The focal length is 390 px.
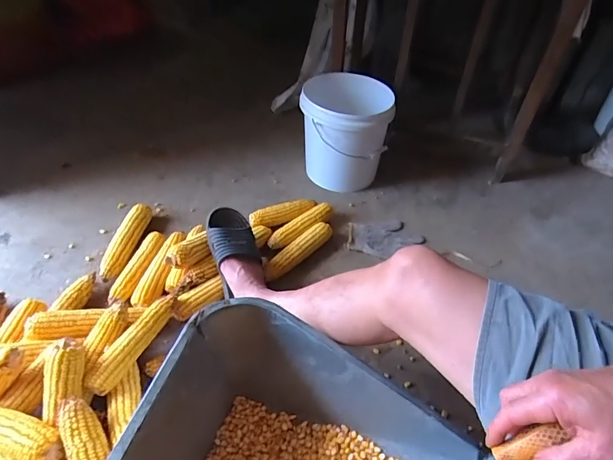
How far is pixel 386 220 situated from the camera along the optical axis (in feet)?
3.797

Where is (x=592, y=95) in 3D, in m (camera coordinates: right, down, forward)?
(1.134, -0.534, 1.447)

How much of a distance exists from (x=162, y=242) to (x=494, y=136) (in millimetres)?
1351

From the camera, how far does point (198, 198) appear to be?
1.284 meters

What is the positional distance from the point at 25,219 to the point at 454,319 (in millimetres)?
1190

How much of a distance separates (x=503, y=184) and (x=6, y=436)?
138.0cm

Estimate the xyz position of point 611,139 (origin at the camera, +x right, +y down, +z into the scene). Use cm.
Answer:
(102.6, -30.3, 122.2)

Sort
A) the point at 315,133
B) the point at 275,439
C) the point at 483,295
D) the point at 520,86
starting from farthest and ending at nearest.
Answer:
the point at 520,86 → the point at 315,133 → the point at 275,439 → the point at 483,295

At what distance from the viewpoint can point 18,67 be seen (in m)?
2.022

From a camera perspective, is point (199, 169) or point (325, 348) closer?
point (325, 348)

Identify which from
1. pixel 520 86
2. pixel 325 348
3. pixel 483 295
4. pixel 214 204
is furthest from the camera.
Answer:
pixel 520 86

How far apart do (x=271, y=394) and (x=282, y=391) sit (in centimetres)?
2.5

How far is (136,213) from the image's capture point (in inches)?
42.99

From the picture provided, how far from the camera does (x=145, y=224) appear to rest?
1089mm

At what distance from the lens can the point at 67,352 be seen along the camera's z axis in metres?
0.686

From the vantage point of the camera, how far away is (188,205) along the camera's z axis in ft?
4.177

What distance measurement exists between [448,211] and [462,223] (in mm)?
69

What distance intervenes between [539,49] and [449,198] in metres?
0.652

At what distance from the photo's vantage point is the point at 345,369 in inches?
24.48

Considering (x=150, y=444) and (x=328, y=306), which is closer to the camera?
(x=150, y=444)

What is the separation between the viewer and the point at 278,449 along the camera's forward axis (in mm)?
674

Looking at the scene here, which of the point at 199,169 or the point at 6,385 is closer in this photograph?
the point at 6,385

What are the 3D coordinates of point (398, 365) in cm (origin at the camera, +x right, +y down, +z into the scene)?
(19.8, 28.9, 82.2)
